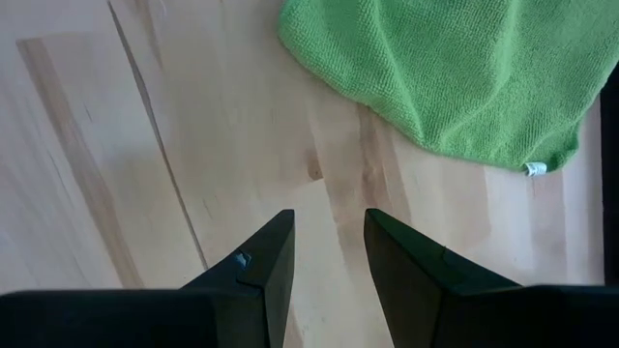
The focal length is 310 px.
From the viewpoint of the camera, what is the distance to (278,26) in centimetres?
17.5

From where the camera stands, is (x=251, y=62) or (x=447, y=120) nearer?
(x=251, y=62)

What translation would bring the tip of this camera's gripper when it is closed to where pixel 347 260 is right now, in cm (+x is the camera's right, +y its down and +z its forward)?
(1.7, 4.2, 11.2)

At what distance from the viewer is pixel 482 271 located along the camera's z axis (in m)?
0.07

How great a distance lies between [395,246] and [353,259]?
0.15 m

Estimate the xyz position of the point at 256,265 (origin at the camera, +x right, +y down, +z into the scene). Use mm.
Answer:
(-11, 19, 66)

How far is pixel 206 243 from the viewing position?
18.8 cm

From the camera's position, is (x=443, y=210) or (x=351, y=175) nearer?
(x=351, y=175)

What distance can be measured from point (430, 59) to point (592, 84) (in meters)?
0.15

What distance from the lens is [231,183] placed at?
0.616 ft

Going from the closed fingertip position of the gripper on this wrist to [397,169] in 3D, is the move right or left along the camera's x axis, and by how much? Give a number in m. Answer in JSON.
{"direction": "right", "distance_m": 0.053}

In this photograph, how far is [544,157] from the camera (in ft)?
0.86

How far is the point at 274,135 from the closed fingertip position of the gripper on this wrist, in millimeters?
98

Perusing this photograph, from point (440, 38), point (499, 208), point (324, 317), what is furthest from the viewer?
point (499, 208)

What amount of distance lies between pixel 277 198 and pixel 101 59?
0.12m

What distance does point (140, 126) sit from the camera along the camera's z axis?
0.552 feet

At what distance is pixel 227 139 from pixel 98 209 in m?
0.08

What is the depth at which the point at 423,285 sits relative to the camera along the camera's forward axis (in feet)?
0.22

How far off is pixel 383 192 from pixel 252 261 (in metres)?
0.17

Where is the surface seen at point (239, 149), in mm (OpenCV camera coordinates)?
(-40, -14, 187)

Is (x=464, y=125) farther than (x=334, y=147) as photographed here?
Yes

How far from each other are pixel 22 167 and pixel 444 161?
0.26 m

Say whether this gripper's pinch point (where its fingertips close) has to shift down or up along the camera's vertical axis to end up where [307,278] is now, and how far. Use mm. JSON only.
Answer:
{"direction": "down", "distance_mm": 53}

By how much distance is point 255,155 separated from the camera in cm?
19.0

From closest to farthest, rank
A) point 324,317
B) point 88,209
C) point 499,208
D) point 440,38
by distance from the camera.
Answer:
point 88,209 < point 440,38 < point 324,317 < point 499,208

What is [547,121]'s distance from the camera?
0.25 metres

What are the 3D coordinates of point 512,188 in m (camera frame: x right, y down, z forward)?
(0.171, 0.012, 0.262)
